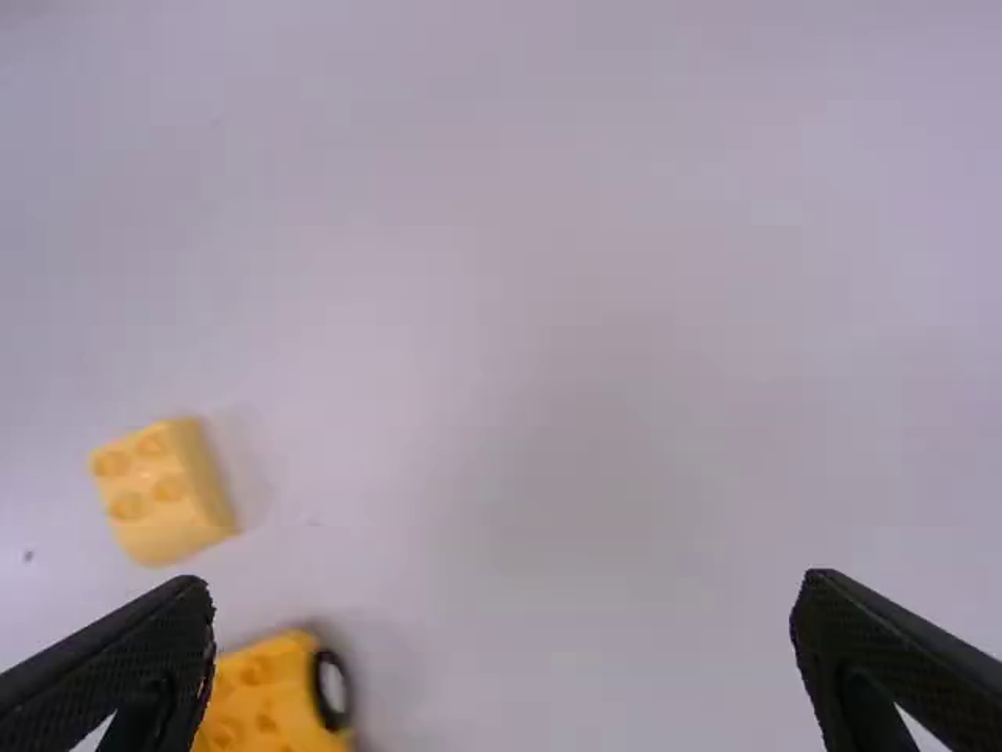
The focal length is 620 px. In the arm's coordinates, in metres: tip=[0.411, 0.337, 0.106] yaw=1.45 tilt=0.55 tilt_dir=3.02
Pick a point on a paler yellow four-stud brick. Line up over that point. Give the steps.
Paler yellow four-stud brick: at (168, 509)
Where the gripper would land: (508, 512)
Gap right in the picture ≈ -0.120 m
Gap up in the picture ≈ 0.005 m
Picture right, in the arm's axes = (cos(yaw), sin(yaw)) = (cos(1.45), sin(1.45)) = (0.121, 0.993)
Picture up, in the arm's axes = (-sin(yaw), cos(yaw)) = (-0.993, 0.121)
Move = gap right × picture right + gap up × picture up = -0.120 × (0.121, 0.993) + 0.005 × (-0.993, 0.121) = (-0.019, -0.119) m
Target = tip + move = (0.411, 0.337) + (-0.019, -0.119) = (0.392, 0.218) m
Length of the move = √((-0.019)² + (-0.119)²) = 0.121 m
Already lined up (within 0.02 m)? 0.121 ≥ 0.02, so no
